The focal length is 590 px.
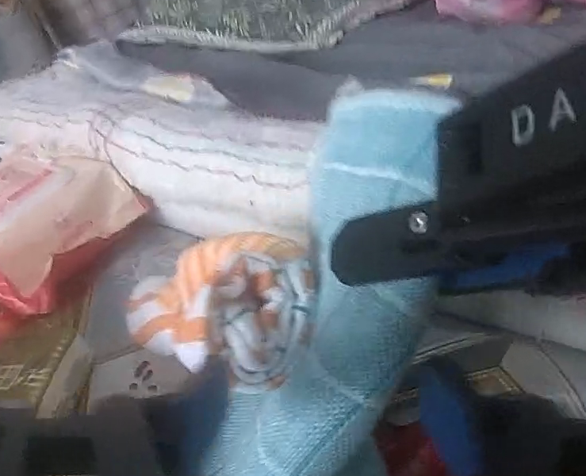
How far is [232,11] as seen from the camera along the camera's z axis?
0.566 meters

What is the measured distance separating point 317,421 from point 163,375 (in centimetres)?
13.6

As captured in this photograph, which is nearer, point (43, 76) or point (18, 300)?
point (18, 300)

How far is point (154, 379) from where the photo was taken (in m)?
0.269

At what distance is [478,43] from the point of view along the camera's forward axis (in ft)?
1.384

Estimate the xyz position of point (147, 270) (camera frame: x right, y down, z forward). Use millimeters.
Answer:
(-86, 19, 345)

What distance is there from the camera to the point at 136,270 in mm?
347

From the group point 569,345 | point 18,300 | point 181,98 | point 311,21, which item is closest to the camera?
point 569,345

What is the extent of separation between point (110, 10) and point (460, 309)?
1.711 metres

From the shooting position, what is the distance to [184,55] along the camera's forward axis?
56.5cm

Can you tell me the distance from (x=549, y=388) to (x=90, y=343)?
0.229 metres

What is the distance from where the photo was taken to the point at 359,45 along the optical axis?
0.483 metres

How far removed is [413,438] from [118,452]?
0.442ft

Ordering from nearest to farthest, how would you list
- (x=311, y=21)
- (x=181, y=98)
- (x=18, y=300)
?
(x=18, y=300) < (x=181, y=98) < (x=311, y=21)

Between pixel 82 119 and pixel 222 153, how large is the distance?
0.139 m

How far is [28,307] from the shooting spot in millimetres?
335

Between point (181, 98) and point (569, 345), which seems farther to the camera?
point (181, 98)

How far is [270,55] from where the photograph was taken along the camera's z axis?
50.6cm

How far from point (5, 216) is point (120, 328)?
124 millimetres

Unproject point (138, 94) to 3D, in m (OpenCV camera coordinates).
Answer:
(-0.119, -0.109, 0.435)

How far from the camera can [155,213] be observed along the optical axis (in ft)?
1.241

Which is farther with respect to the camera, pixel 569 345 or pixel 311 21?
pixel 311 21

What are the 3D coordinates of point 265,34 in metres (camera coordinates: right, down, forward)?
(-0.027, -0.188, 0.527)
